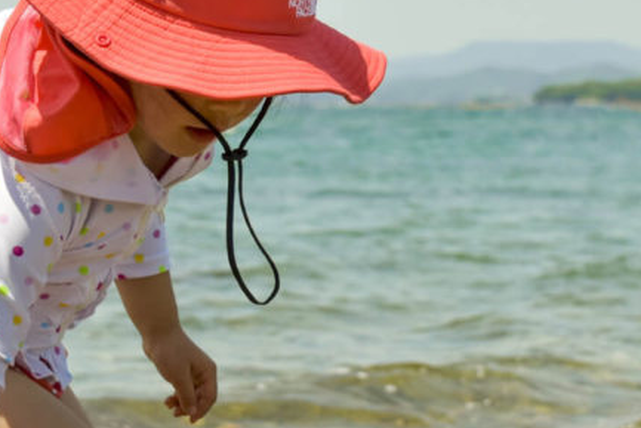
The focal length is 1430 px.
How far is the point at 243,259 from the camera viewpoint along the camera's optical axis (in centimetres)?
1078

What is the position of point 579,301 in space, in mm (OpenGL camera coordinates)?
(1653, -557, -9047)

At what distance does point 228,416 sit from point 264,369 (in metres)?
0.85

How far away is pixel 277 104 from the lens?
2.28 meters

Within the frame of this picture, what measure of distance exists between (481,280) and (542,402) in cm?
360

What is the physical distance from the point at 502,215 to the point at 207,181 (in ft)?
18.5

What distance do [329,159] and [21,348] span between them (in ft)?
74.9

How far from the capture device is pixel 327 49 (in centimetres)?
199

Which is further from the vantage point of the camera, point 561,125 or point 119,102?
point 561,125

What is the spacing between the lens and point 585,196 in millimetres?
18058

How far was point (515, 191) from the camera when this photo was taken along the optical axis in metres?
18.6

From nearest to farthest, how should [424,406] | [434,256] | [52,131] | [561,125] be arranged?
[52,131]
[424,406]
[434,256]
[561,125]

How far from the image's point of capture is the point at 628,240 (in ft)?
41.3

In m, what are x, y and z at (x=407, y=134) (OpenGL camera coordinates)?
(2.29, 2.09, -37.40)

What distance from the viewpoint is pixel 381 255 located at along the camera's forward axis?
36.5 feet

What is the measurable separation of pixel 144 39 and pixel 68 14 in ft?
0.33

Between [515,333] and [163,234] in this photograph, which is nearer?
[163,234]

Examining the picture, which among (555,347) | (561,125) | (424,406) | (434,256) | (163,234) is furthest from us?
(561,125)

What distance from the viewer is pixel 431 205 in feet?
52.3

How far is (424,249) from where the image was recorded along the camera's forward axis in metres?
11.6

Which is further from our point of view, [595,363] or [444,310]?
[444,310]

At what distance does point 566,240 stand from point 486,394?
634 centimetres

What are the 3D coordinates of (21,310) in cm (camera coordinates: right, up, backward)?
(-38, -12, -187)
